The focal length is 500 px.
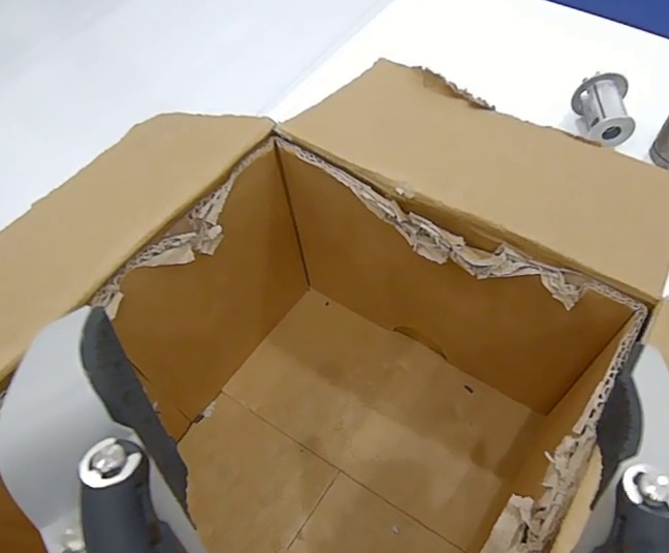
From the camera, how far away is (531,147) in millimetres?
303

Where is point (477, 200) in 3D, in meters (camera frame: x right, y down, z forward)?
(0.077, -0.041, 0.266)

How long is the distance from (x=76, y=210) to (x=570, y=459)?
0.292 meters

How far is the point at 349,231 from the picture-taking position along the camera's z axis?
324mm

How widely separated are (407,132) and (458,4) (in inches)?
18.93

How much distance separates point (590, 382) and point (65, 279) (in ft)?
0.877

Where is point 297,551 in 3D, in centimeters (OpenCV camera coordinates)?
(-2.5, 17.9, 30.7)

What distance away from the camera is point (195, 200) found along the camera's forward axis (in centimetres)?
27.8

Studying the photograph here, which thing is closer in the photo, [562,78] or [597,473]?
[597,473]

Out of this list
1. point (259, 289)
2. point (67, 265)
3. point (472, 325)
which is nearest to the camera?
point (67, 265)

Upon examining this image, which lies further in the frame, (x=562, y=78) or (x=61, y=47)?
(x=61, y=47)

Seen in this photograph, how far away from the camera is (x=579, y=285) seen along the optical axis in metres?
0.237

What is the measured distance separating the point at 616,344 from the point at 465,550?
0.172 m

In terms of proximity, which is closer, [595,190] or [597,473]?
[597,473]

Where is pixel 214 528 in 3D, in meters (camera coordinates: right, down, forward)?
(-0.081, 0.168, 0.321)

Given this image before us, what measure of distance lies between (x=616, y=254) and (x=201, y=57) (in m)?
1.881

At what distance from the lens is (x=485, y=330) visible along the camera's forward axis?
308 mm

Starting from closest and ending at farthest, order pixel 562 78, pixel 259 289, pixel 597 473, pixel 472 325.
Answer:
pixel 597 473 < pixel 472 325 < pixel 259 289 < pixel 562 78

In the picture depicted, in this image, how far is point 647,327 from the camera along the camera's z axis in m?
0.209

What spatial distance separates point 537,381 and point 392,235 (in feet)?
0.457

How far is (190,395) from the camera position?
0.349 meters

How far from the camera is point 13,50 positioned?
1.964 m

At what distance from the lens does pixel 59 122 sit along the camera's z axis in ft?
5.525
